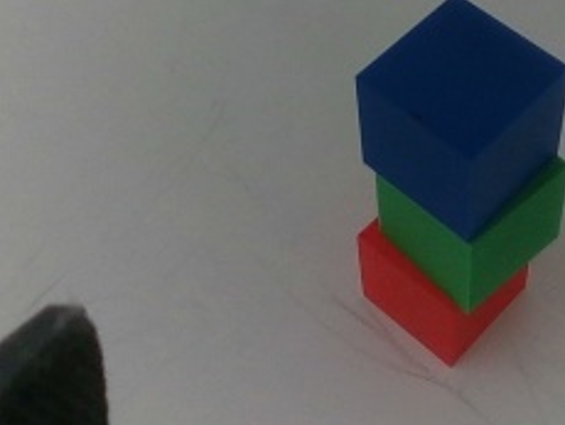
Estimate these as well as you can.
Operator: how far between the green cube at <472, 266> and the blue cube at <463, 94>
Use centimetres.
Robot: 7.1 centimetres
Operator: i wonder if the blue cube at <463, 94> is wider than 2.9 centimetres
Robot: yes
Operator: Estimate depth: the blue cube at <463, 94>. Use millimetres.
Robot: 342 millimetres
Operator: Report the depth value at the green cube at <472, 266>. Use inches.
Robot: 15.0 inches
